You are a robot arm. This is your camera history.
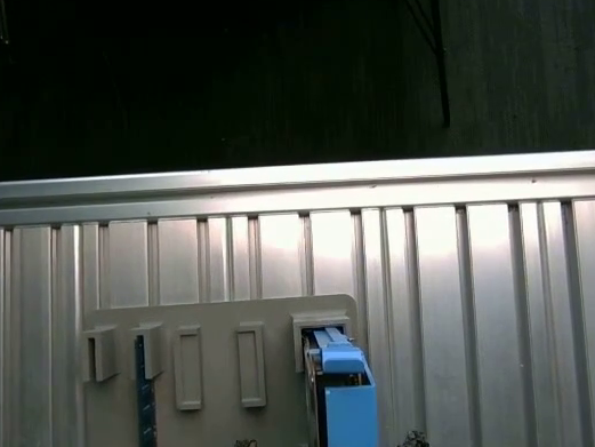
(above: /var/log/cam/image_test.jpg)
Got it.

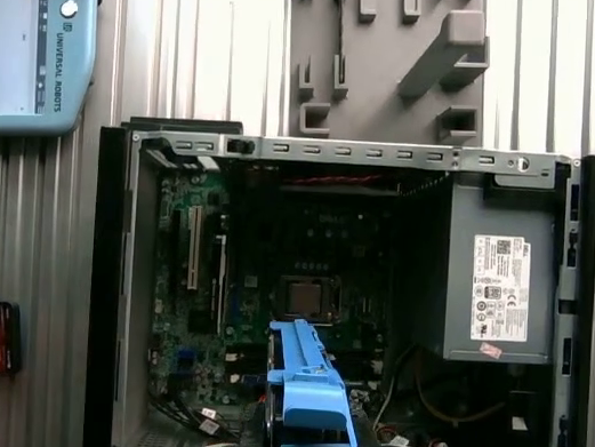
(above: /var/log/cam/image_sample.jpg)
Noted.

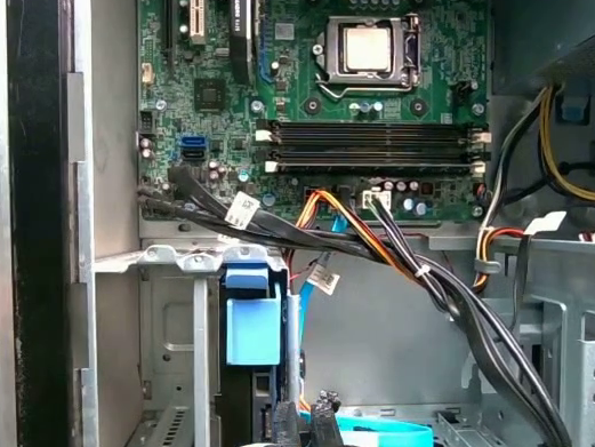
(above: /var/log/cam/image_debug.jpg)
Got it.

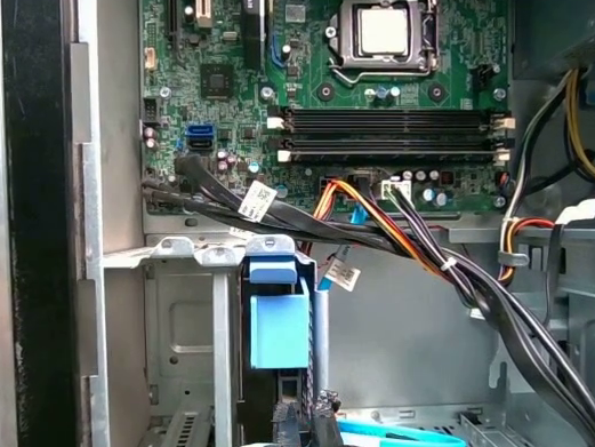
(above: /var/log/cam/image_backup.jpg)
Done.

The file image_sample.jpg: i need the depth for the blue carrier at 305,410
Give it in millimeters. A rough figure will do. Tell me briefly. Looks like 122 mm.
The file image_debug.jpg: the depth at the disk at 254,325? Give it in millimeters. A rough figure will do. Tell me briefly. I'd say 176 mm.
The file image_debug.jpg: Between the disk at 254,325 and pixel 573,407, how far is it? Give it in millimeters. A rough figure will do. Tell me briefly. Close to 136 mm.
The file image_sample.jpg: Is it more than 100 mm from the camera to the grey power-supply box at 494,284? yes
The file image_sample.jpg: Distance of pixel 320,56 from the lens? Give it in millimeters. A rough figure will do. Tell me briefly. 493 mm from the camera.
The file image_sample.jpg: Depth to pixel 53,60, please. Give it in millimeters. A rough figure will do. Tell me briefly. About 446 mm.
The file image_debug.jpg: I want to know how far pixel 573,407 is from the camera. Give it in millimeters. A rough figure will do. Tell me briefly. Maybe 187 mm.
